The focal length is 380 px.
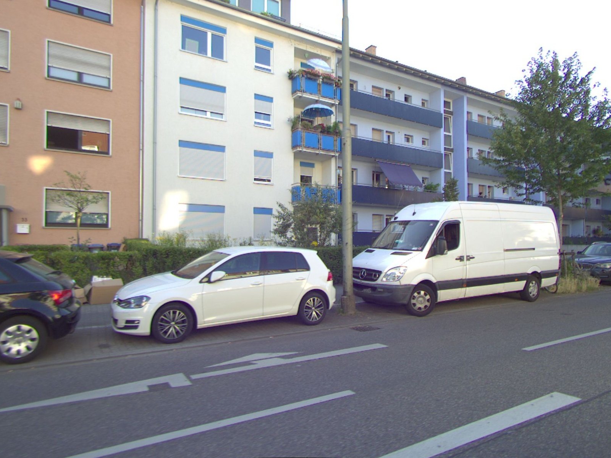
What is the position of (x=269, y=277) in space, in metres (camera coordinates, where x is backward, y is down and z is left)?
(-6.81, 0.85, 0.65)

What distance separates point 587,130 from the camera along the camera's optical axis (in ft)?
38.8

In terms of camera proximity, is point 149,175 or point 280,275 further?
point 149,175

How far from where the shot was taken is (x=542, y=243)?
10994mm

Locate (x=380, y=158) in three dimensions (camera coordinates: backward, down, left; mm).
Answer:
(-24040, -4313, -4745)

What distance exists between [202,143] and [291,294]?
13.1 m

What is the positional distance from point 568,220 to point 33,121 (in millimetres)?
43594

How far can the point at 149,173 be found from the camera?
1675 centimetres

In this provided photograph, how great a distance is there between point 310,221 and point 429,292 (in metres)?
7.13

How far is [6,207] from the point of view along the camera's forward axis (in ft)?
46.1

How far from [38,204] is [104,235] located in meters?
2.60

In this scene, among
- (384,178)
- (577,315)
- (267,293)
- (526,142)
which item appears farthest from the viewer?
(384,178)

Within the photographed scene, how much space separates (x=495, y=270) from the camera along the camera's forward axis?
970 cm

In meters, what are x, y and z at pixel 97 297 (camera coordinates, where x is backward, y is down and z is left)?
(-8.75, 1.55, 4.90)

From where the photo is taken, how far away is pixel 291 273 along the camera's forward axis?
7.08 m

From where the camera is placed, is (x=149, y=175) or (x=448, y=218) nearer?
(x=448, y=218)

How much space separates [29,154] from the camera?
14496mm

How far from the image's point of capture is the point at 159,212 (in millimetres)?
16937

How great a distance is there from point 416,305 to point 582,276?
8.52 metres

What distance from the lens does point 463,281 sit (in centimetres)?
900

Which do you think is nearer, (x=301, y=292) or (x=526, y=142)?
(x=301, y=292)

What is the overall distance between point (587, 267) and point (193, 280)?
1461 cm

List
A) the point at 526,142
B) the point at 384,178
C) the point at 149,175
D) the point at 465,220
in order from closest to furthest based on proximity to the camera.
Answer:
the point at 465,220 → the point at 526,142 → the point at 149,175 → the point at 384,178
